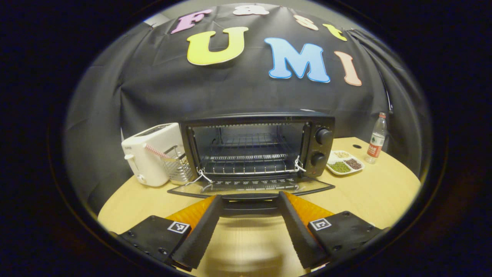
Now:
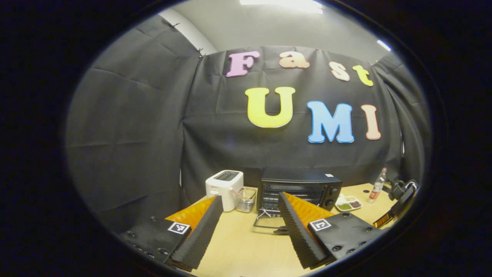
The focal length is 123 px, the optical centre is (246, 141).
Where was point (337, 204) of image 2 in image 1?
[329, 162]
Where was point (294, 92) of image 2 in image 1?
[247, 30]
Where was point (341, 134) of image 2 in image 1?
[313, 72]
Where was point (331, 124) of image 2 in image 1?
[298, 59]
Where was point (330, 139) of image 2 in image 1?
[299, 75]
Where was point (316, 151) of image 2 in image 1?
[282, 88]
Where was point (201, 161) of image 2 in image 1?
[140, 124]
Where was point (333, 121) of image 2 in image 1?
[301, 57]
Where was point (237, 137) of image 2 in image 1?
[175, 85]
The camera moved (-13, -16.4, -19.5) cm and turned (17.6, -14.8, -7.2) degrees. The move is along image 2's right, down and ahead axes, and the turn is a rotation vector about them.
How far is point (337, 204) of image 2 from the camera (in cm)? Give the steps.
Match in image 1: (329, 162)
Lens distortion: too large to triangulate
Estimated depth ≈ 43.2 cm
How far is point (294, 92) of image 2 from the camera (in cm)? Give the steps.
Match in image 1: (247, 30)
Lens distortion: too large to triangulate
Estimated depth ≈ 78.8 cm
